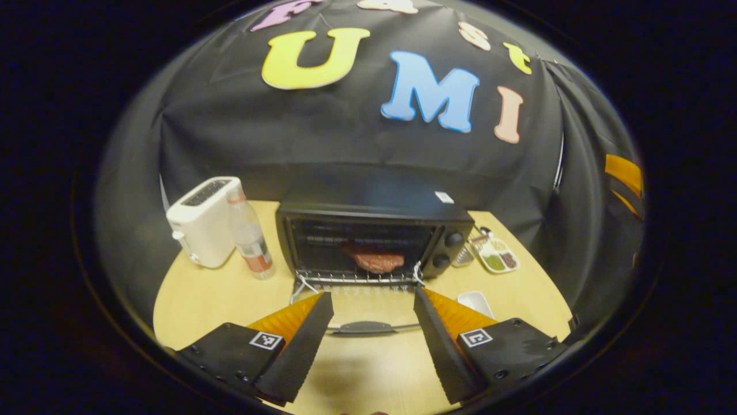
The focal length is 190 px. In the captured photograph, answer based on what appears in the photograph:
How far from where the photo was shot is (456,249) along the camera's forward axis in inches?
13.28

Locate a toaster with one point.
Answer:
(204,222)

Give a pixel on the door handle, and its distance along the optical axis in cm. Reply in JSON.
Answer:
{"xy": [365, 328], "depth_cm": 27.2}

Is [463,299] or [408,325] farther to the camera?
[463,299]

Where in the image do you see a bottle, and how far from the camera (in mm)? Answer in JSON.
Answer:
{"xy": [250, 236], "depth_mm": 286}

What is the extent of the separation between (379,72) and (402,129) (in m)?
0.24

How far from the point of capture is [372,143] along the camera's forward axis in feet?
1.85

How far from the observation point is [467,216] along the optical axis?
32.1cm

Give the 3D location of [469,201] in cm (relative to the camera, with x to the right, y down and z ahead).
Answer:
(45.1, -4.7, 74.0)

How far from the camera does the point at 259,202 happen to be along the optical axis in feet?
2.12

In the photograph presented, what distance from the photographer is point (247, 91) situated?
1.256 ft

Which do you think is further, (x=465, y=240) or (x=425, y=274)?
(x=425, y=274)

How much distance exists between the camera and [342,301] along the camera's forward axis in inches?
13.02

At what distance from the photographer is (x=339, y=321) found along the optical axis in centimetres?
28.7

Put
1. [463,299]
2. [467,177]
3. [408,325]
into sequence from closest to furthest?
1. [408,325]
2. [463,299]
3. [467,177]

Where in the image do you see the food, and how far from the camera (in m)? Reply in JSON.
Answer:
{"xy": [378, 260], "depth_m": 0.351}

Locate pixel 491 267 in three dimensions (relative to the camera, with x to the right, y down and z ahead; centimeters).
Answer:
(36.6, 19.3, 43.8)

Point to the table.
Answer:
[201, 300]

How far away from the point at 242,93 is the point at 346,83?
1.181 feet

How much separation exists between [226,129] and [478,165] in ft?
3.20

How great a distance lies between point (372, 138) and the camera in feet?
1.81

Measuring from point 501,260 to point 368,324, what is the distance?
471mm
